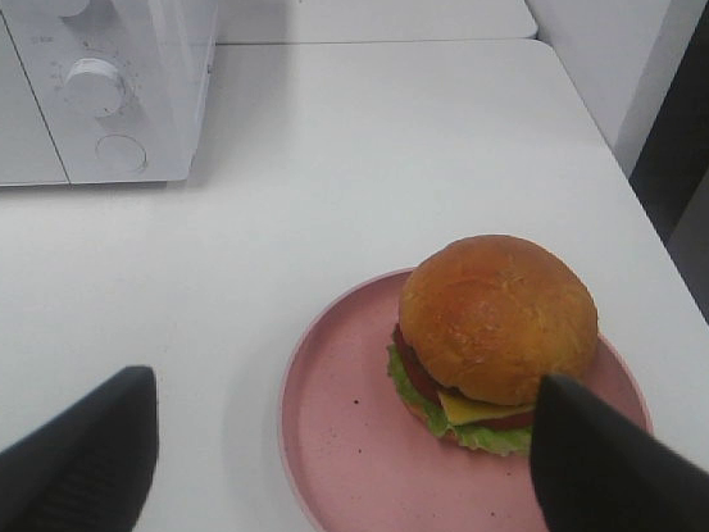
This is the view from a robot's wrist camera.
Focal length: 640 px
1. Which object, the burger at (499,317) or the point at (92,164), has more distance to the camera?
The point at (92,164)
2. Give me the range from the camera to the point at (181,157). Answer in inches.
~19.1 in
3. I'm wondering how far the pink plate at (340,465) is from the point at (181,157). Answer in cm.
~26.0 cm
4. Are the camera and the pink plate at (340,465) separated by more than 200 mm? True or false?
True
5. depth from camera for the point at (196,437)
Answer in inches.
~14.7 in
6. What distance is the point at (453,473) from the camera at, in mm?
~359 mm
